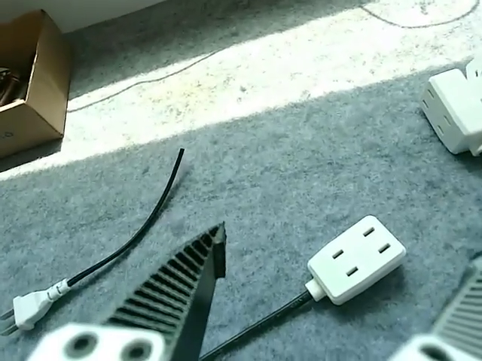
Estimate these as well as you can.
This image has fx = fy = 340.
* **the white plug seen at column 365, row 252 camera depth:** 7.6 in
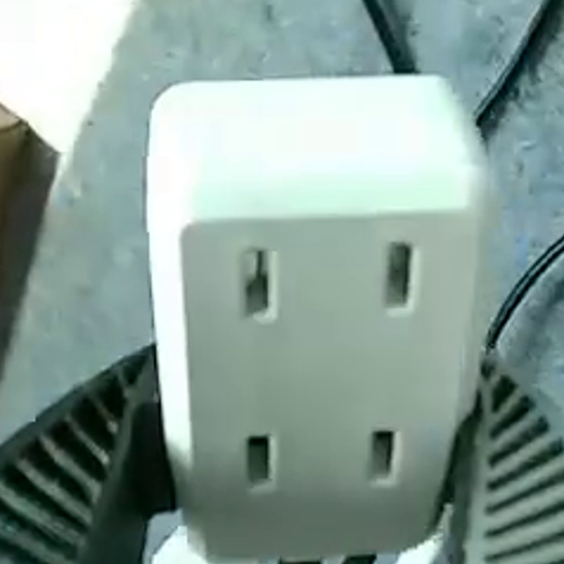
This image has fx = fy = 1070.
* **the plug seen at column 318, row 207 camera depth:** 3.8 in
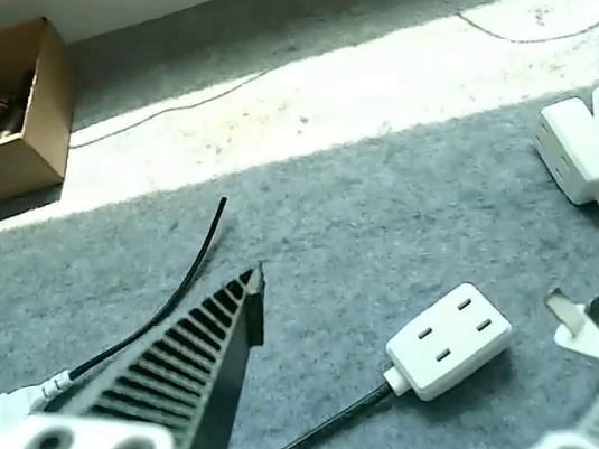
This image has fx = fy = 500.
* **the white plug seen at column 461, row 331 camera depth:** 8.7 in
